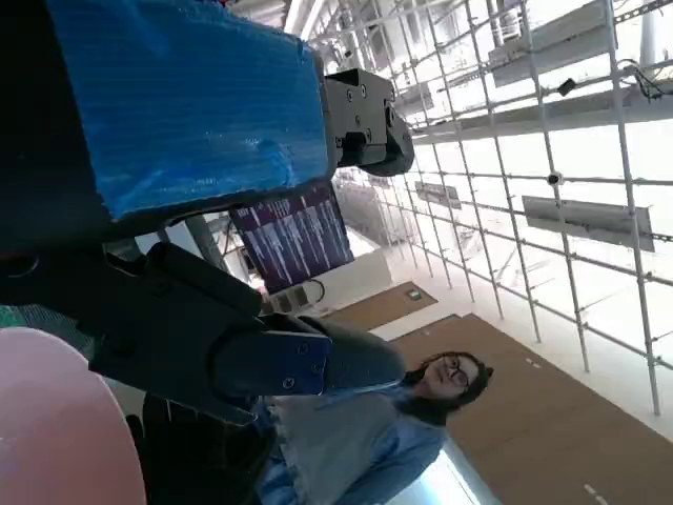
Please give distance of the spot at pixel (610, 422) from the spot at pixel (666, 391). Give it in m. Round it.
0.4
In this picture, how far from the camera is the spot at pixel (660, 344)? Give it in m. Round it.
2.6
distance from camera to the spot at pixel (564, 109)? Give it in m. Round it.
2.7
Guess how far the spot at pixel (666, 391) is from the lens. Give it in m. Round it.
2.4
What's the distance from my viewpoint to the spot at pixel (621, 440)? Give it in m. Round it.
2.2
distance the spot at pixel (621, 440) and the spot at pixel (564, 109)
Give it in m. Round it.
2.0
How much distance lies between the spot at pixel (660, 344) and the spot at pixel (589, 113), point to point? Give it in m. Round it.
1.5
